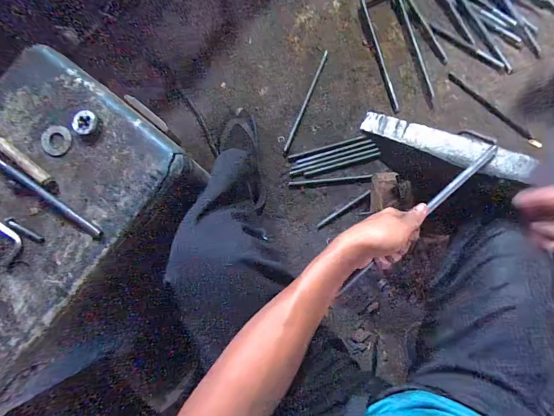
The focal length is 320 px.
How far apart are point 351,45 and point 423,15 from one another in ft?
0.686

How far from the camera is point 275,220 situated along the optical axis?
0.772m

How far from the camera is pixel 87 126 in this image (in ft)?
1.509

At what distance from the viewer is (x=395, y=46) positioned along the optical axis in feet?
2.732

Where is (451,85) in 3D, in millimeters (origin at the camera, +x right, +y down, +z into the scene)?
(464, -322, 808)

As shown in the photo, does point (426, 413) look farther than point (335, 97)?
No

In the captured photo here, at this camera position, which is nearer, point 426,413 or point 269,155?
point 426,413

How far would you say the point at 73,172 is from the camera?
0.457m

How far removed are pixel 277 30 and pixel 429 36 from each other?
1.348ft

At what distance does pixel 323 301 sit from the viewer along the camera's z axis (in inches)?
14.48

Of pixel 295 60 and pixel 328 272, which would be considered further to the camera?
pixel 295 60

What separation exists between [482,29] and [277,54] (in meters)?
0.560

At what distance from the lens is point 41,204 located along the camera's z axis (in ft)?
1.505

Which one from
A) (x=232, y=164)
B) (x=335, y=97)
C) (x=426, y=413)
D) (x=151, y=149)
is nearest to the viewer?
(x=426, y=413)

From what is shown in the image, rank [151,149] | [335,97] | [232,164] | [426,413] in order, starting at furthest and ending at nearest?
1. [335,97]
2. [232,164]
3. [151,149]
4. [426,413]

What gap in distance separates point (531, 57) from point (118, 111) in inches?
39.51

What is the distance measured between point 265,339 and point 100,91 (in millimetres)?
419

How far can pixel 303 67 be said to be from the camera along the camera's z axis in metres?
0.848

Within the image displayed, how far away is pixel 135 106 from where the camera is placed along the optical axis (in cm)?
54.7

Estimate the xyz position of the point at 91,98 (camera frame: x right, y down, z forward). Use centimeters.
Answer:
(-25.8, -15.4, 46.8)

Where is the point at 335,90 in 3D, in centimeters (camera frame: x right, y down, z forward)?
(16.1, -31.3, 84.0)

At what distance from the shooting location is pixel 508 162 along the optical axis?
42.7 centimetres

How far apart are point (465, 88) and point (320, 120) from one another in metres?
0.389
